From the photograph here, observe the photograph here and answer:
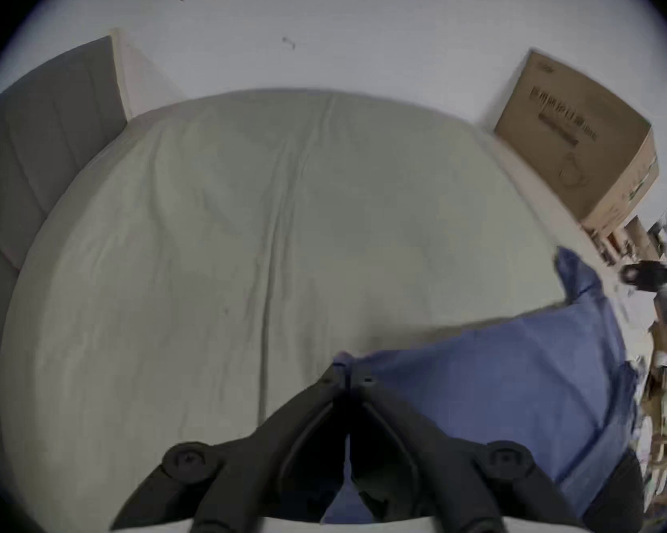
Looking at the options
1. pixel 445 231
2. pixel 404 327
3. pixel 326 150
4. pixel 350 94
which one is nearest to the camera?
pixel 404 327

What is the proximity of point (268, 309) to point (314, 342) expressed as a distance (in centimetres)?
5.1

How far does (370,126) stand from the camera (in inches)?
20.79

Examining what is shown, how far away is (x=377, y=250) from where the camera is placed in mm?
266

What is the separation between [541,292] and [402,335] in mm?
303

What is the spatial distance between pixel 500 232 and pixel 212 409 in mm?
495

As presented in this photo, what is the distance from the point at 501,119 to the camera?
71.5 cm

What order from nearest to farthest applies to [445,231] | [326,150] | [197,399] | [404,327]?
[197,399]
[404,327]
[445,231]
[326,150]

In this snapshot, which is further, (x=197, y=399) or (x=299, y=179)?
(x=299, y=179)

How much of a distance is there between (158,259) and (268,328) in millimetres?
154

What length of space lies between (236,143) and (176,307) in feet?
1.107

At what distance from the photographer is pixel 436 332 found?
21.5 cm

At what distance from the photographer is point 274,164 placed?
34.0cm

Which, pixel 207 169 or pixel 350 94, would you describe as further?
pixel 350 94

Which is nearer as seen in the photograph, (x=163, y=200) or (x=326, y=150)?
(x=163, y=200)

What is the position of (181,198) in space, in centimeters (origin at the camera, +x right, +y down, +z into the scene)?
(-21.3, -9.6, 26.8)

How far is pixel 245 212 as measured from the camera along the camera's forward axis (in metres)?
0.268

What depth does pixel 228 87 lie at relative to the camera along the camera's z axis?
1.847 feet

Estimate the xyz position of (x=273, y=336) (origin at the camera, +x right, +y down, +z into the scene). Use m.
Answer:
(-0.052, 0.061, 0.188)

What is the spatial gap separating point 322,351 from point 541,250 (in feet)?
1.670

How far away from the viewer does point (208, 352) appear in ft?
0.553

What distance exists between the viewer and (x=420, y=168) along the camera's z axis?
427 millimetres

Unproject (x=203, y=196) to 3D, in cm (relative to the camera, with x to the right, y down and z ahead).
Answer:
(-17.9, -9.7, 27.6)
